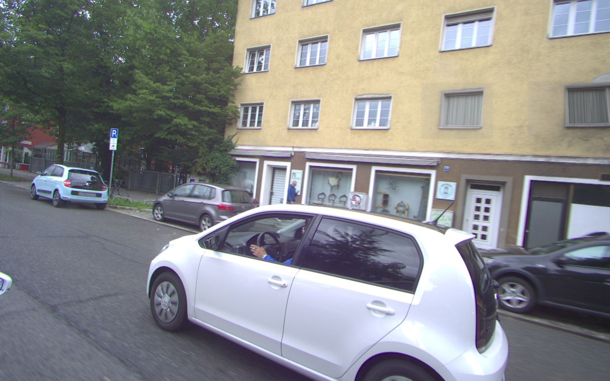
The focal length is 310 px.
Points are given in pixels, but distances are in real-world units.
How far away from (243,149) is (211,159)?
1.87m

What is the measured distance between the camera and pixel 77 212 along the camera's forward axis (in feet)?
36.6

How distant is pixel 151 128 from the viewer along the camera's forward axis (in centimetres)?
1778

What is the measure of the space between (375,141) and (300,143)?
3.89 metres

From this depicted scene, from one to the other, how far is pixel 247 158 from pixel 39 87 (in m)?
12.9

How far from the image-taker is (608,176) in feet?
32.8

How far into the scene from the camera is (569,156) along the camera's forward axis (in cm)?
1050

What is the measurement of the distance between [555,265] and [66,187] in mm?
14501

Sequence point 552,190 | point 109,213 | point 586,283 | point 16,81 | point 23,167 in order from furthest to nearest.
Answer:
point 23,167, point 16,81, point 109,213, point 552,190, point 586,283

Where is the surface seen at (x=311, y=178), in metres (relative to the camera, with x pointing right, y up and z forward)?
(0.28, 1.02, 16.03)

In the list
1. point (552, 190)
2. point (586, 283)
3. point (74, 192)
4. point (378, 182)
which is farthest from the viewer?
point (378, 182)

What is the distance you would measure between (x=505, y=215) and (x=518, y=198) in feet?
2.34

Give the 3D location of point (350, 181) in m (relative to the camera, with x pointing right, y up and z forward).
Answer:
(2.13, 0.84, 15.19)

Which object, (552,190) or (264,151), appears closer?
(552,190)

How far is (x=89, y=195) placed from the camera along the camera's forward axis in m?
11.9

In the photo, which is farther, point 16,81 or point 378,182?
point 16,81

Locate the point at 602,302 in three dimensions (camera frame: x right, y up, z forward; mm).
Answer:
(4829, -1625, 5115)

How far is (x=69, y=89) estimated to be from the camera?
1787 cm

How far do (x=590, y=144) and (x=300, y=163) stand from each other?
36.6 ft

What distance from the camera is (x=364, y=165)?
46.3ft

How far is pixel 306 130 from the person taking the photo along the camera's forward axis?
15.8m

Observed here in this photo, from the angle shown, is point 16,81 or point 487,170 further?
point 16,81

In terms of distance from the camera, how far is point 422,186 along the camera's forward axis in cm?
1324
